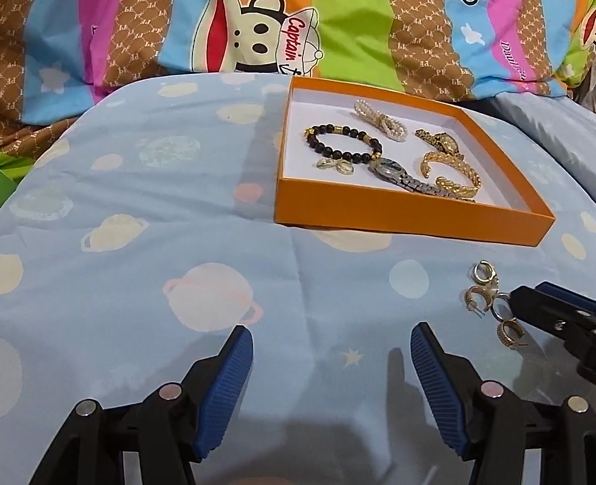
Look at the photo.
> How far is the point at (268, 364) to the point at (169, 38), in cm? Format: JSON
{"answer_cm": 50.9}
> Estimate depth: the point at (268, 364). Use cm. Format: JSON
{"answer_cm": 12.8}
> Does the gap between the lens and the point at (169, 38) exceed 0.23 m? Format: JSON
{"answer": true}
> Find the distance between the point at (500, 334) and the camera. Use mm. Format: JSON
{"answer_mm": 141}
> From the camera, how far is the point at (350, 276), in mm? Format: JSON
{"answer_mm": 165}
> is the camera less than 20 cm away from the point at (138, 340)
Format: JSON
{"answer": true}
